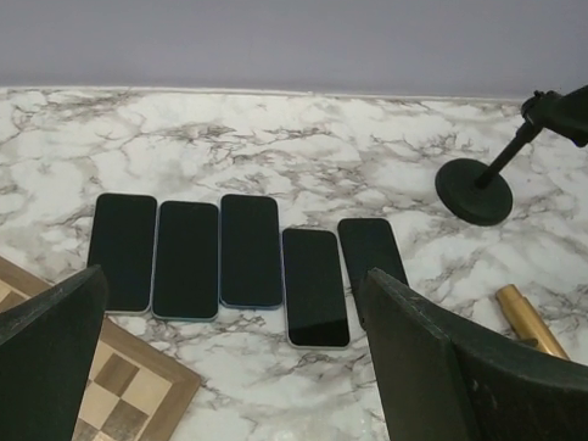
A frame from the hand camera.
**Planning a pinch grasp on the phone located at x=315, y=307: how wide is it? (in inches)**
2.7 inches

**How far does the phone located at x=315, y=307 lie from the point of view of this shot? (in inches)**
20.9 inches

